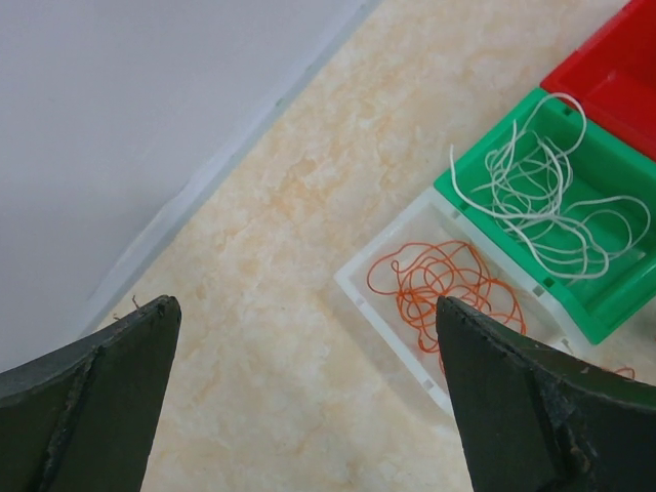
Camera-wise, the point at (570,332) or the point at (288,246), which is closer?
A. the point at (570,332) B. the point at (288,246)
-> A
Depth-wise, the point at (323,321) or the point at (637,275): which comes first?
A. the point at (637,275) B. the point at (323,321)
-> A
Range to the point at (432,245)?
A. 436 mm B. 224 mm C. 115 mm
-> A
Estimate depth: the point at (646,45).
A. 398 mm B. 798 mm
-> A
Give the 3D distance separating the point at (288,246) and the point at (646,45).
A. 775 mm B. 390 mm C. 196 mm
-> B
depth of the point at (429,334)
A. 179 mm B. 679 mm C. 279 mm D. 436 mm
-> D
